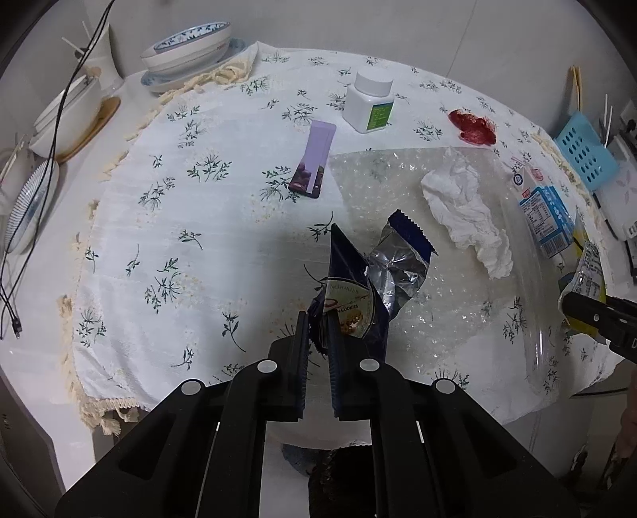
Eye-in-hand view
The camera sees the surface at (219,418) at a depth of 2.5 inches.
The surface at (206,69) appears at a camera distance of 9.6 inches.
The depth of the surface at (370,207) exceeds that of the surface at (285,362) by 4.8 inches.
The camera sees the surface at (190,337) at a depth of 6.2 inches.
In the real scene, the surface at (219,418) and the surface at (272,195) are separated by 6.9 inches, point to point.
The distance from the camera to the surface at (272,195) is 8.0 inches.
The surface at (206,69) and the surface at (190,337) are 13.7 inches apart.
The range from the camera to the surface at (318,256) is 7.3 inches.
